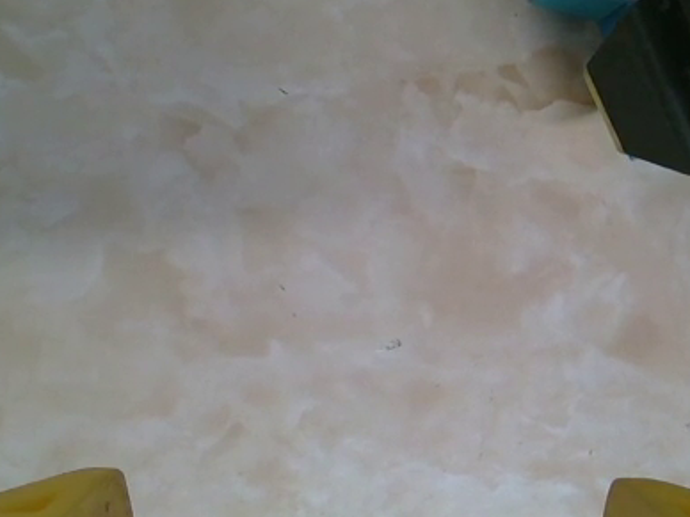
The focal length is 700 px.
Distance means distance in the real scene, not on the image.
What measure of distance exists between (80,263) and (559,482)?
19.7 centimetres

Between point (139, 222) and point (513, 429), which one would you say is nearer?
point (139, 222)

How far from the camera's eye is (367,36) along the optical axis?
270mm

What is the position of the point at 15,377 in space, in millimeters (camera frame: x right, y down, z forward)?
(-107, 39, 230)

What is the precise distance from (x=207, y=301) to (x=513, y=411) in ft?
0.408

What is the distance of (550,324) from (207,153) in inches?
5.85

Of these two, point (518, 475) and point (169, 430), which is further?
point (518, 475)

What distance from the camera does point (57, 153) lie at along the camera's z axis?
0.785ft

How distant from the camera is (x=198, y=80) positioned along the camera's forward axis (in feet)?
0.831

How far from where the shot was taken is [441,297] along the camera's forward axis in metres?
0.268

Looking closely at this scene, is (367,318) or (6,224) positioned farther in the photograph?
(367,318)

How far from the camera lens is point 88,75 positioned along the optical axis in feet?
0.801

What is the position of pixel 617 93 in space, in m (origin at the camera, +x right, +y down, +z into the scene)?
(0.097, -0.059, 0.245)

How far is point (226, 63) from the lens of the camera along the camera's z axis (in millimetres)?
256

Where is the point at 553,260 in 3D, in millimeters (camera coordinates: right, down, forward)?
(85, 1, 281)

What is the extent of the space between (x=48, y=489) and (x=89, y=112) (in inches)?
7.24

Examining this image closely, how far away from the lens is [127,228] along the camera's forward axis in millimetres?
243

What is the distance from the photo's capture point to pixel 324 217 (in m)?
0.260

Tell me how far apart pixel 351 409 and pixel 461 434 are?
0.146 ft

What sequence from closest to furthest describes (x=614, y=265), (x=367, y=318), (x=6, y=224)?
(x=6, y=224)
(x=367, y=318)
(x=614, y=265)

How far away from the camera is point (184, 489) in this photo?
0.784ft

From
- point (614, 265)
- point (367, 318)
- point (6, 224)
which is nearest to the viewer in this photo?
point (6, 224)

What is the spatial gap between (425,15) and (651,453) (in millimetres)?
201
